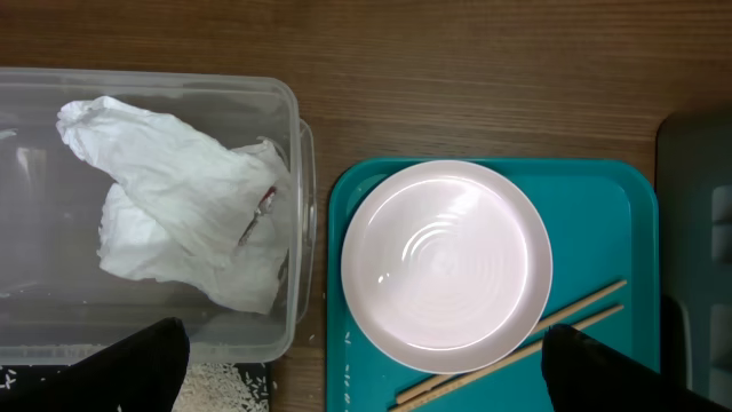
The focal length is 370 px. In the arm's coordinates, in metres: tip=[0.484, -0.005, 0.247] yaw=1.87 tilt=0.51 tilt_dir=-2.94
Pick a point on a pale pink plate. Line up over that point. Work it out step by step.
Pale pink plate: at (446, 262)
Where the gripper would land: (351, 258)
Gap right in the picture ≈ 0.087 m
Gap up in the picture ≈ -0.005 m
Picture right, in the arm's axes = (cos(yaw), sin(yaw)) = (cos(1.87), sin(1.87)) = (-0.295, 0.956)
Picture up, in the arm's axes = (-sin(yaw), cos(yaw)) = (-0.956, -0.295)
Move = gap right × picture right + gap up × picture up = 0.087 × (-0.295, 0.956) + (-0.005) × (-0.956, -0.295) = (-0.021, 0.085) m
Goal = tip + move = (0.484, -0.005) + (-0.021, 0.085) = (0.463, 0.080) m
Length of the move = √((-0.021)² + 0.085²) = 0.088 m
Lined up already (within 0.02 m)? 0.088 ≥ 0.02, so no
